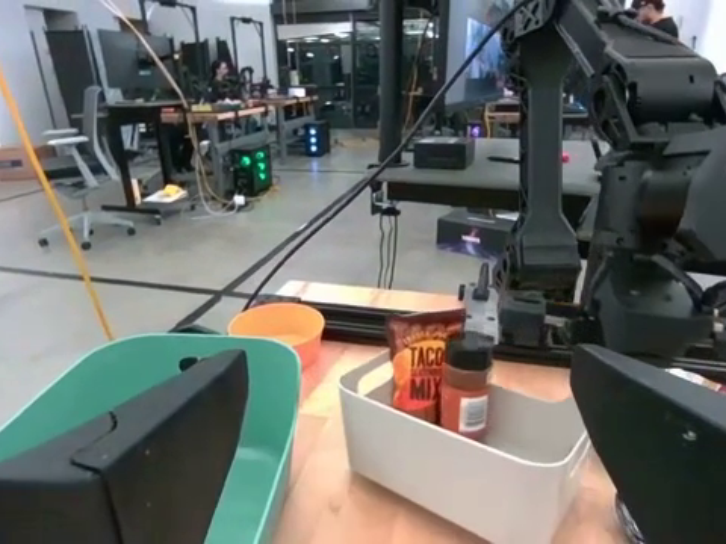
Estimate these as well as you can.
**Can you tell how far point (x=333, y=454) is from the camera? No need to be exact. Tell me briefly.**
From the viewpoint of this photo, point (x=333, y=454) is 0.5 m away.

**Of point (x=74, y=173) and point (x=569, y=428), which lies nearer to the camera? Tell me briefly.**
Depth-wise, of point (x=74, y=173) and point (x=569, y=428), the nearer is point (x=569, y=428).

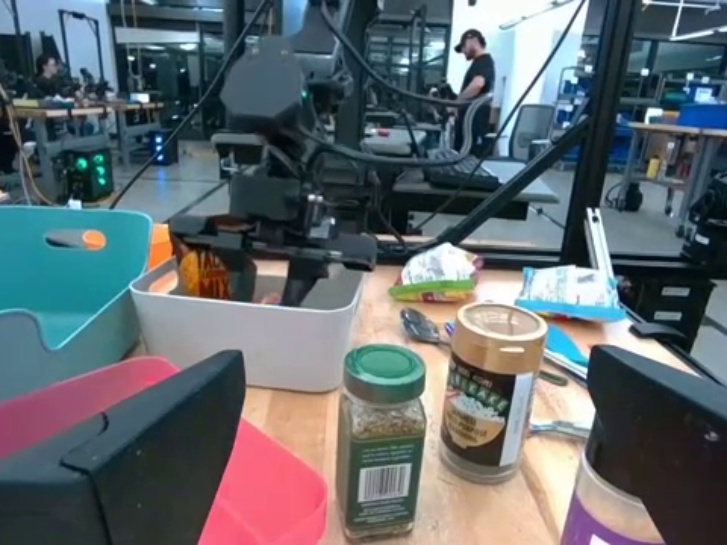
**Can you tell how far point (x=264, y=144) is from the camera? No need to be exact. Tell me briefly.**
From the viewpoint of this photo, point (x=264, y=144) is 0.4 m away.

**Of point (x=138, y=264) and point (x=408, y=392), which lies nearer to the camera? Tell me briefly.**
Depth-wise, of point (x=138, y=264) and point (x=408, y=392), the nearer is point (x=408, y=392).

